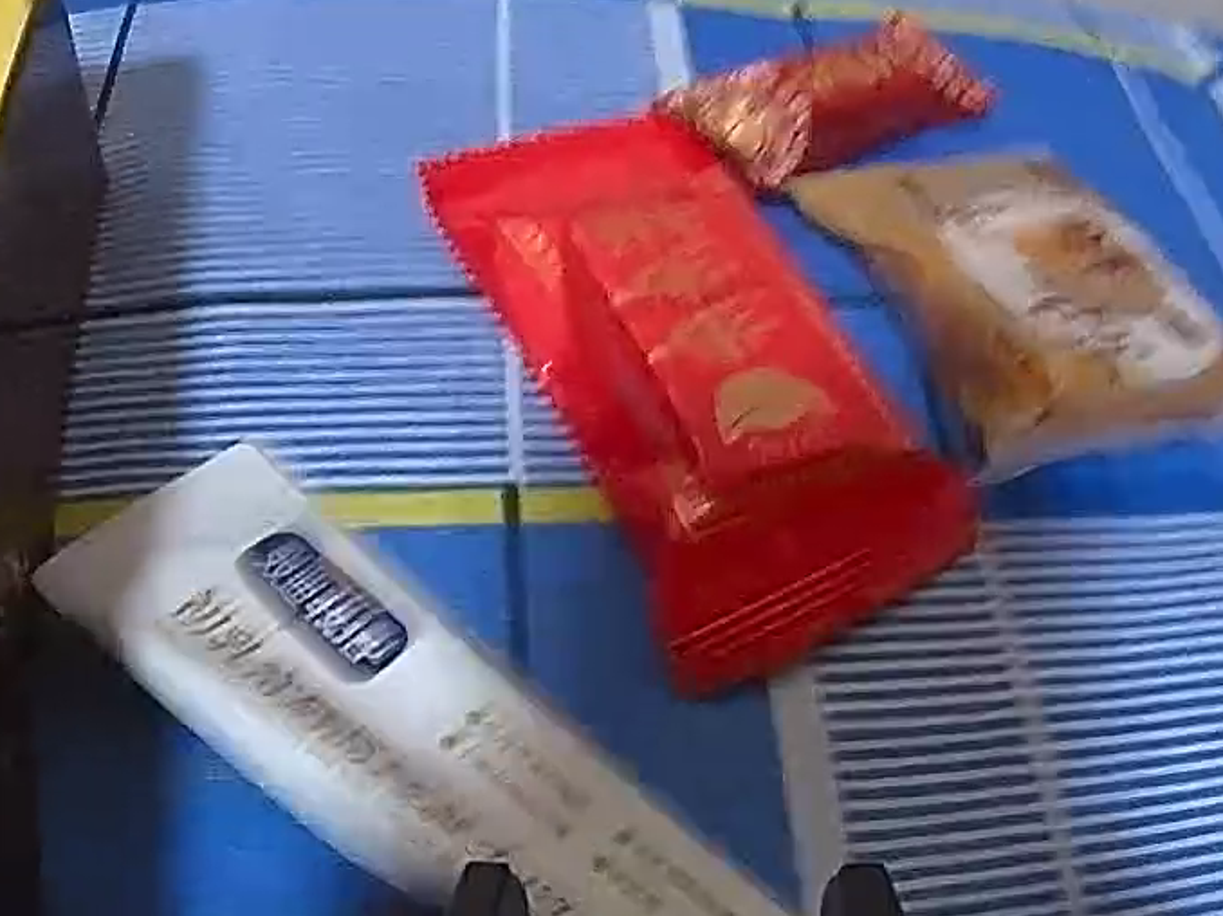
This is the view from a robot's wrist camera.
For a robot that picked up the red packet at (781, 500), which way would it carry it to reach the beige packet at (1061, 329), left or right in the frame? right
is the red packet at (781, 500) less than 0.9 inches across nope
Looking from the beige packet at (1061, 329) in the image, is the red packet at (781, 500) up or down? down
